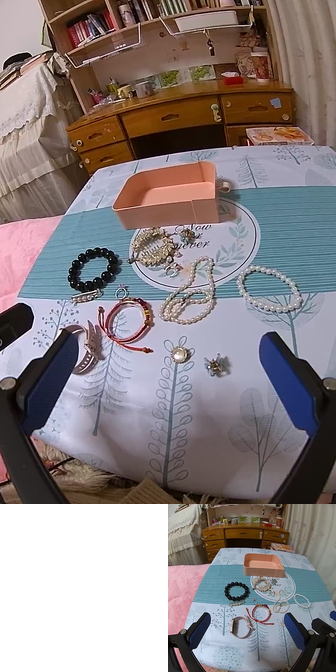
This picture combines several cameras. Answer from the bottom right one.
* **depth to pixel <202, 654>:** 0.17 meters
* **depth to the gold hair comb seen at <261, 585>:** 0.35 meters
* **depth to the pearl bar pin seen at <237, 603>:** 0.29 meters
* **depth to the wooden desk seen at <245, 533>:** 0.95 meters
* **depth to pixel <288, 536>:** 0.96 meters
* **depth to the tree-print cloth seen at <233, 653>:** 0.19 meters
